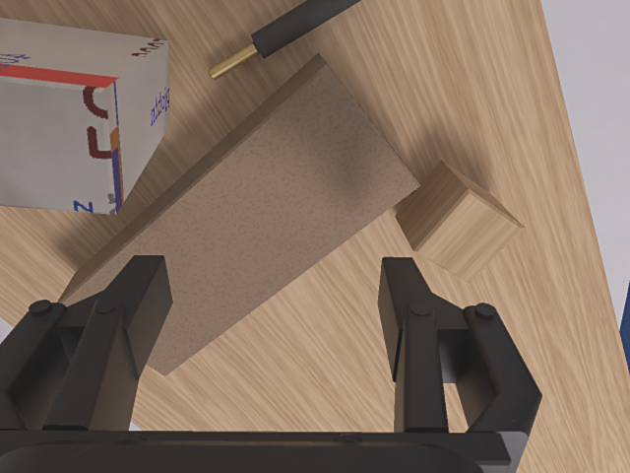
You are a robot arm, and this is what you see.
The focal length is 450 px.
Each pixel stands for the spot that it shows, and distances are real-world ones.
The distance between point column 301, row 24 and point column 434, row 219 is 7.8 cm.
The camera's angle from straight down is 31°.
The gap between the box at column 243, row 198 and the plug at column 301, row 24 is 0.8 cm.
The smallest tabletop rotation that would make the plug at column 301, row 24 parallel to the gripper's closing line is 29°.
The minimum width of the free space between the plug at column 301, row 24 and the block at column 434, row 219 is 6.5 cm.
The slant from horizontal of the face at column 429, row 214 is 90°.
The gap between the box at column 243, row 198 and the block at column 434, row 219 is 1.2 cm.
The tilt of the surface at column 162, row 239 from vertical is 90°.
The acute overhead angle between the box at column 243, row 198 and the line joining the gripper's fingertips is 40°.
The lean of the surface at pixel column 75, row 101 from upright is 90°.
